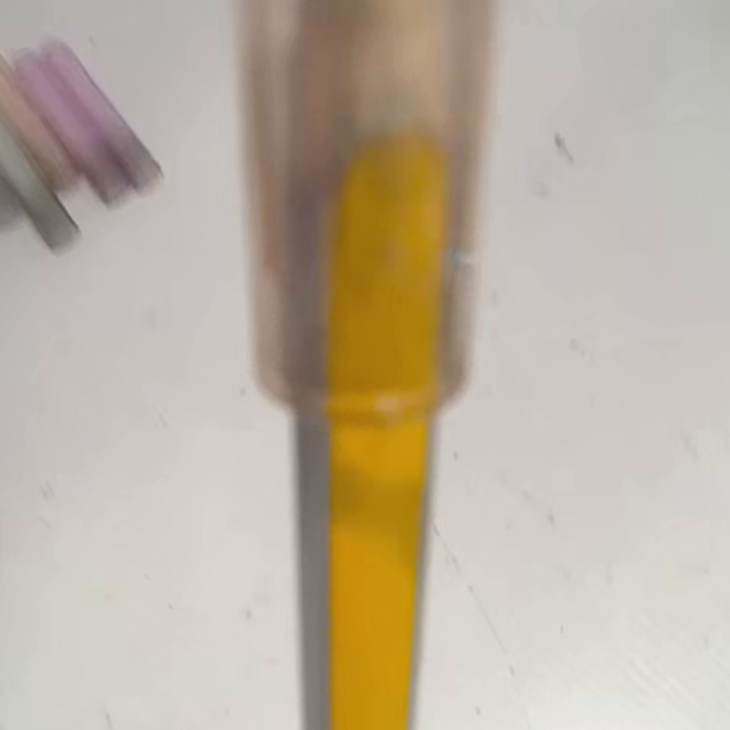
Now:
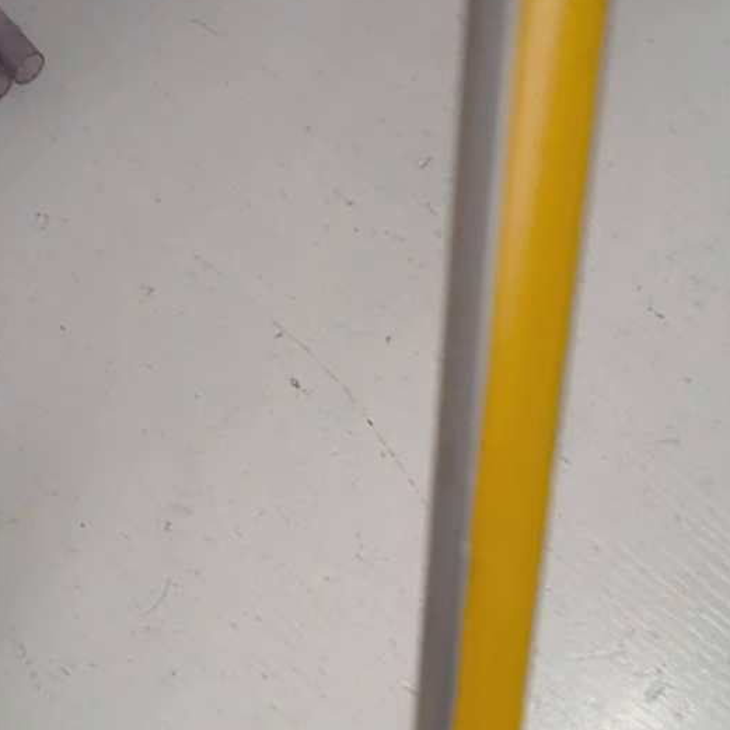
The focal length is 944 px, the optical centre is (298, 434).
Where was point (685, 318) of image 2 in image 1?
[716, 459]
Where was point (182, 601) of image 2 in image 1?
[259, 689]
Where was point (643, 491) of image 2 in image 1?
[676, 615]
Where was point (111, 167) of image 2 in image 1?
[212, 276]
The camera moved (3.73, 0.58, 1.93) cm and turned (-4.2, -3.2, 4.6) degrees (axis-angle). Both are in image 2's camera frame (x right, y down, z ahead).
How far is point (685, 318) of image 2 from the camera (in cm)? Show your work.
Match in image 1: (716, 459)
Lens distortion: small
With the camera's turn undone = (716, 459) rotated by (4.2, 3.2, -4.6) degrees = (780, 353)
Disparity in x = 780 - 685 = 95 px
Pixels from centre = 780 - 298 = 482 px
Depth = (focal length · move right - pixels from centre · move ahead) / disparity = (944 · 3.73 - 482 · 1.93) / 95 = (3521.12 - 930.26) / 95 = 2590.86 / 95 = 27.3 cm
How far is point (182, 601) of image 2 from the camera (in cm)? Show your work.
Match in image 1: (259, 689)
Lens distortion: small, but non-square pixels can throw off triangulation
Depth by eye ≈ 23.9 cm
